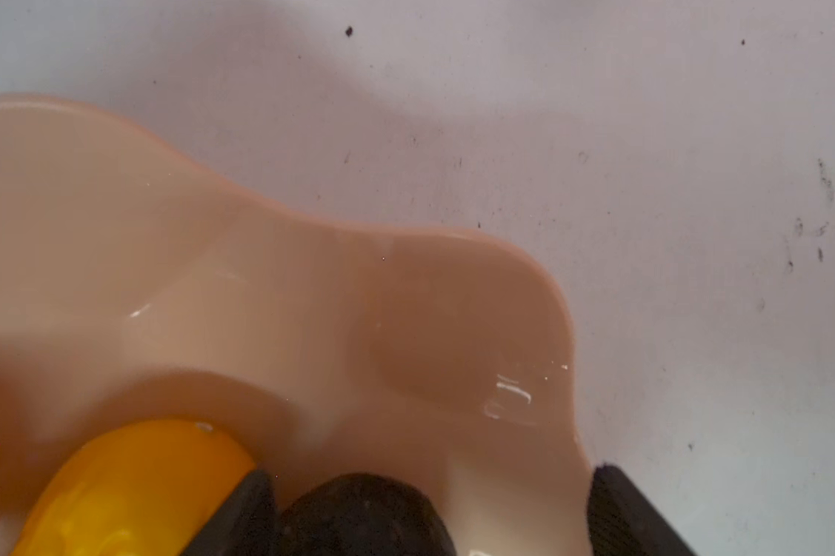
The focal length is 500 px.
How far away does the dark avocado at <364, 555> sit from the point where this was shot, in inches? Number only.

4.1

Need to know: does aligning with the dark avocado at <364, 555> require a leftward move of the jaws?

Yes.

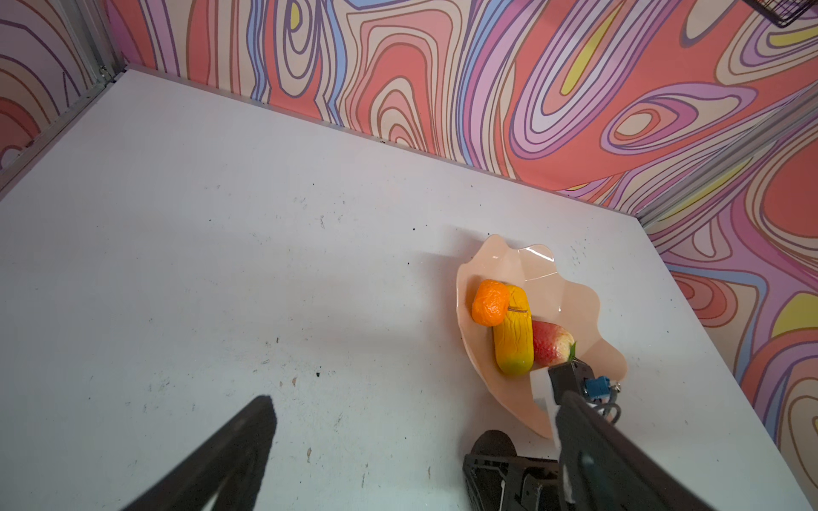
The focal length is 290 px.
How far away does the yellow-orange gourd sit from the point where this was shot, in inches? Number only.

14.4

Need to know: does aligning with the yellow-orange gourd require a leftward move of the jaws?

No.

